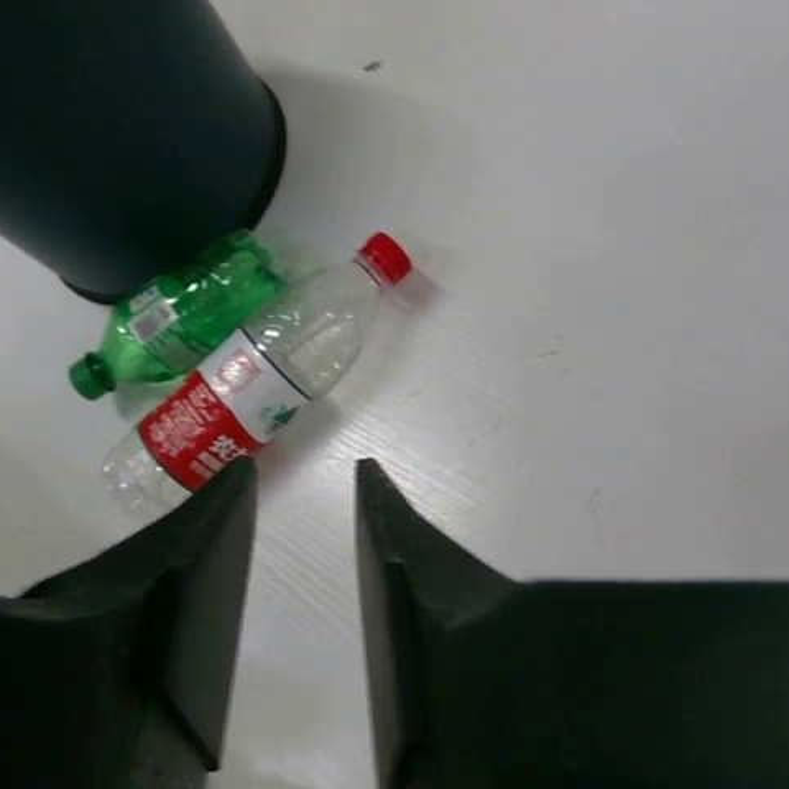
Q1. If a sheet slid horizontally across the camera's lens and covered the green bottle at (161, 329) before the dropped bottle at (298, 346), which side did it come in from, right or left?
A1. left

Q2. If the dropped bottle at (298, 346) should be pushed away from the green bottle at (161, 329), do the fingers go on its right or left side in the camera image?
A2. left

